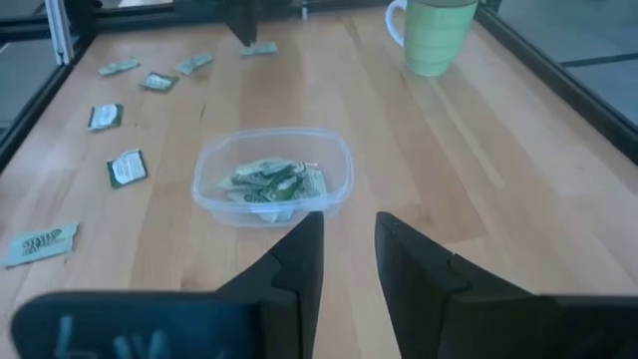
> Before grasping the green mug, what lateral and vertical alignment move is needed? Use a full sentence.
The lateral and vertical move bringing the gripper in line with the green mug is 137 mm right and 100 mm up.
> Does the TCP fall short of the green-and-white packet at (36,245) after 100 mm along its heading?
yes
> Along the approach axis only, how far from the fingertips to the green mug? Use a full sentence.
The axial distance from the jaws to the green mug is 352 mm.
> Is the green-and-white packet at (36,245) to the gripper's left or to its right? Use a full sentence.
To center on the green-and-white packet at (36,245), the arm must translate left.
> Please report the up or down distance, in the wrist camera image, between the gripper's pointing line and the green-and-white packet at (36,245). Use a full sentence.
Aligning the fingers with the green-and-white packet at (36,245), as seen in the wrist camera, takes a vertical move of 111 mm down.
